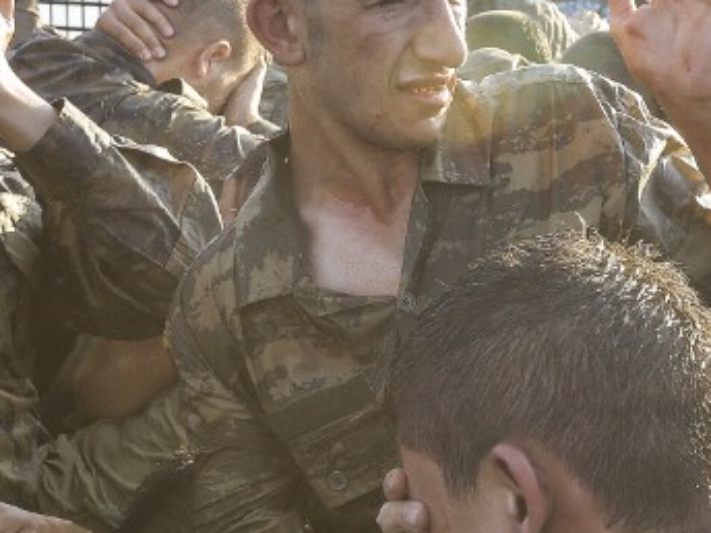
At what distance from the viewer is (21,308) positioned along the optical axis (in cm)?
327

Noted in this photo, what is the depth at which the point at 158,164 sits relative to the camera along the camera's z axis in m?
3.47

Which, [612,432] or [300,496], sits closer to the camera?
[612,432]

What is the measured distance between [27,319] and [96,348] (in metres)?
0.13

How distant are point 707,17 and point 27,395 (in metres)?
1.41

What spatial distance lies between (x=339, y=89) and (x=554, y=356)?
0.92 metres

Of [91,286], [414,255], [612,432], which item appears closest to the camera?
[612,432]

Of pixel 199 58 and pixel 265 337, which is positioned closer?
pixel 265 337

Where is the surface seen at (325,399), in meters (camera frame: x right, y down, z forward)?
(-0.04, 0.19, 2.77)

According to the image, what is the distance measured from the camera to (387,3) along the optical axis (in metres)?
2.67

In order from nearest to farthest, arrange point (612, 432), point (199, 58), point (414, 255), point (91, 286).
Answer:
1. point (612, 432)
2. point (414, 255)
3. point (91, 286)
4. point (199, 58)

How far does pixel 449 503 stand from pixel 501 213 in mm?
816

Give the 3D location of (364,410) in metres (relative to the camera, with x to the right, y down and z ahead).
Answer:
(0.01, 0.20, 2.78)

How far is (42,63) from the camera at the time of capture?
459 centimetres

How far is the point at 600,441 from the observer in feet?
6.10

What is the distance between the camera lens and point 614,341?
1902 millimetres

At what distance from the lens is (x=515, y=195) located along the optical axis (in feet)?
8.95

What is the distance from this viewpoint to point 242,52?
5.04m

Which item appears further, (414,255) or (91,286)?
(91,286)

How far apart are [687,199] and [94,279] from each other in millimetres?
1017

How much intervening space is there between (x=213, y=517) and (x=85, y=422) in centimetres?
54

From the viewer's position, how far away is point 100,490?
305 cm

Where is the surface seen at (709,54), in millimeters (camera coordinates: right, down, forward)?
(430, -257, 2361)
